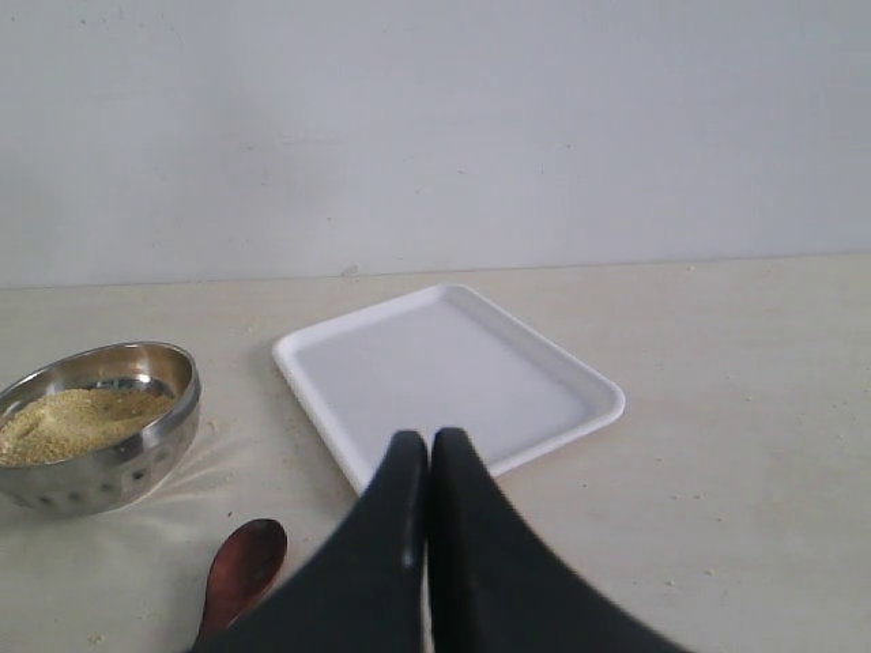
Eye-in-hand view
Which side, right or left, should the arm veer to deliberately nudge the steel bowl at (98, 482)?
left
Right or left: which direction should I push the spoon at (249, 558) to close its gap with the photo's centre line?
right
Splitting the image down the middle, would the left piece hold more or less of the steel bowl at (98, 482) than the right piece?
more
If the gripper is at the image centre, which way, right or left, must it move in the image to get away from the spoon at (249, 558)?
right
